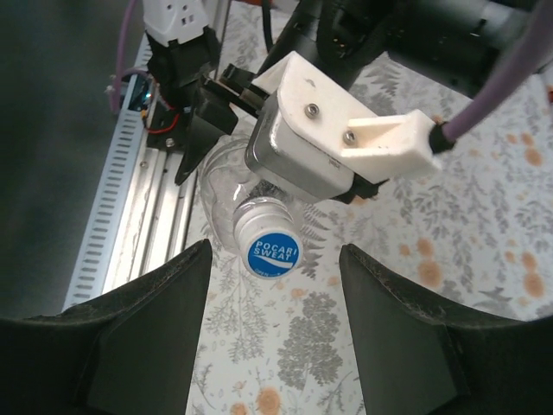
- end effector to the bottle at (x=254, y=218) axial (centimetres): 1.7
